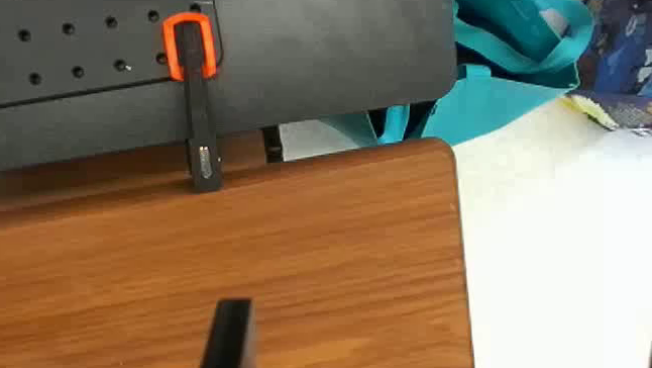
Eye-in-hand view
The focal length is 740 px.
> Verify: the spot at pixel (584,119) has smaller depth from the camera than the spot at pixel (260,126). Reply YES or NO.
NO.
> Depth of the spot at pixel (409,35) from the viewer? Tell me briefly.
Somewhere near 491 mm.
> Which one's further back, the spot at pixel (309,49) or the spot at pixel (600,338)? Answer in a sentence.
My answer is the spot at pixel (600,338).
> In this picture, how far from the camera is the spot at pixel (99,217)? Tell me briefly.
456 mm from the camera.
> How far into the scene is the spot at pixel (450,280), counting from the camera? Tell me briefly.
Maybe 502 mm.
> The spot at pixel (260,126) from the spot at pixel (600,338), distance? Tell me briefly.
Just about 1103 mm.
